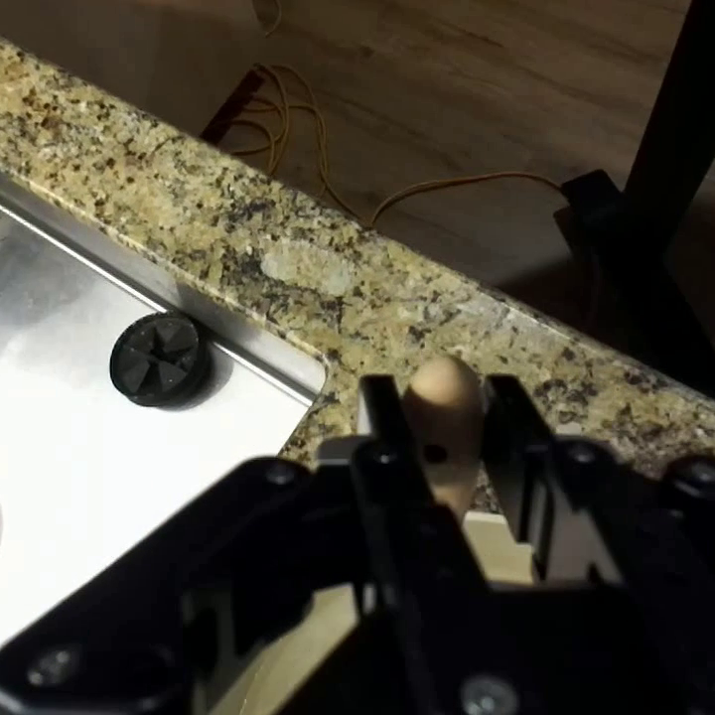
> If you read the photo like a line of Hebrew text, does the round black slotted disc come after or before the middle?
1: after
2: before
1
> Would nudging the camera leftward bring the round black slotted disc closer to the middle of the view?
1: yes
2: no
1
